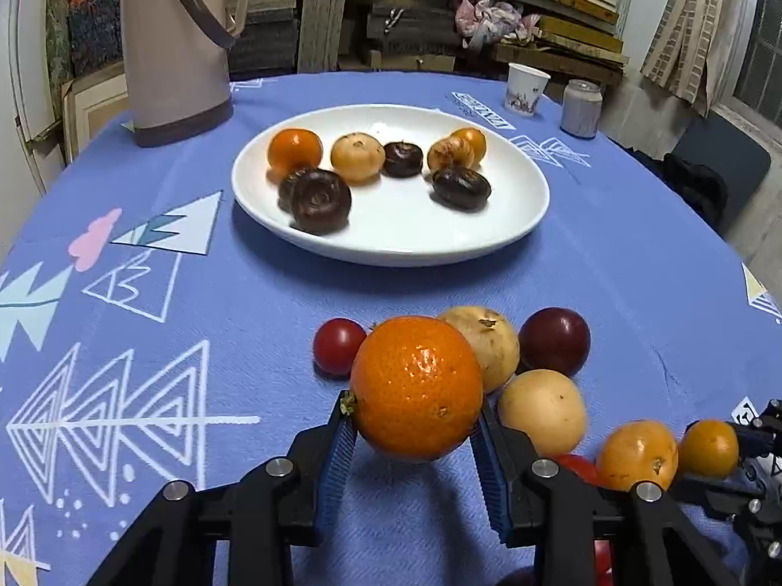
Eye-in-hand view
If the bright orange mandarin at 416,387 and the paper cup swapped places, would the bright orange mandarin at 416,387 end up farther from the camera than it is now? yes
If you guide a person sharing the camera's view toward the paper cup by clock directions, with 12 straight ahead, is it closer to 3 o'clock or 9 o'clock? 3 o'clock
